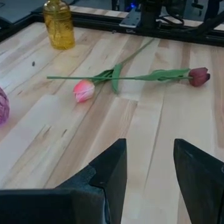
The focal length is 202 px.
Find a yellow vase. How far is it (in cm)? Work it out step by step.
Position in the image: (58, 25)
Edges: (46, 26), (71, 22)
Size in pixels = √((71 - 46)² + (26 - 22)²) = 25 px
Real size ≈ 6.2 cm
Depth = focal length · real size / size in pixels = 202 · 6.2 / 25 = 50.1 cm
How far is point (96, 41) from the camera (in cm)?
55.0
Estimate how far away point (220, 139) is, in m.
0.315
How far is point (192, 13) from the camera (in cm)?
317.7
